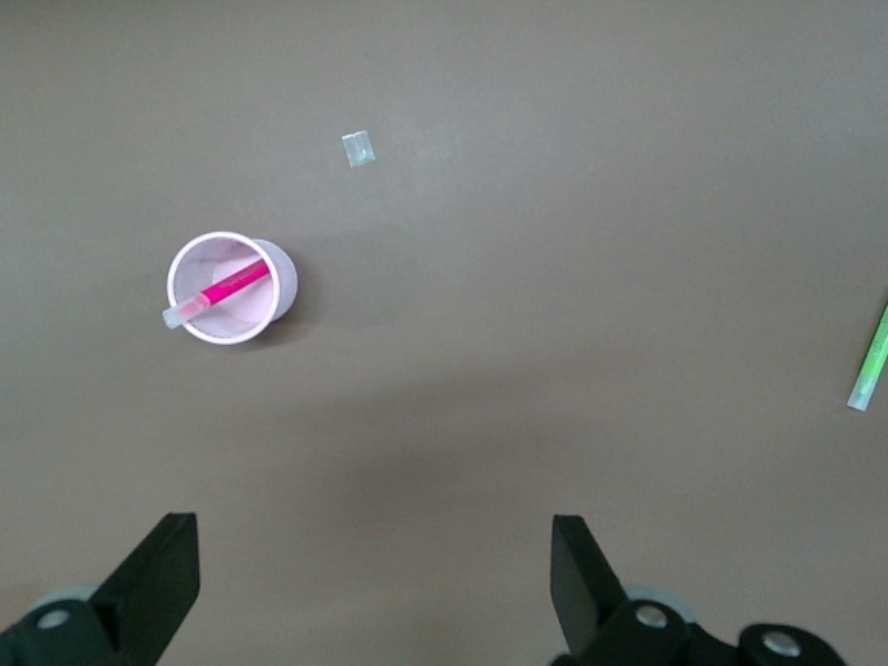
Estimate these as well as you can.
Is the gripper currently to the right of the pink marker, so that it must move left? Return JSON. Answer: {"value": true}
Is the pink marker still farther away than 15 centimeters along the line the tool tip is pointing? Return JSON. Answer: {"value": true}
